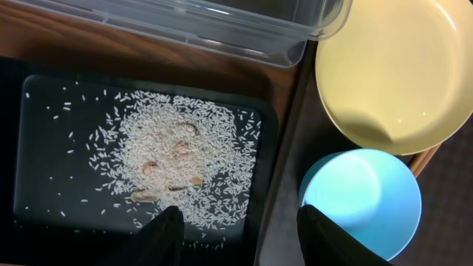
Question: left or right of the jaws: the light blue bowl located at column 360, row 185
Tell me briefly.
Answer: Should be right.

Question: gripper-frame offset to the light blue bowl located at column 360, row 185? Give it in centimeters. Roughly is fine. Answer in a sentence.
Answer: Move the gripper 14 cm right, 10 cm down and 15 cm forward.

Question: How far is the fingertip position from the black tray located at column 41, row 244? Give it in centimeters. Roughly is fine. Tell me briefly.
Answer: Around 27 cm, I'd say.

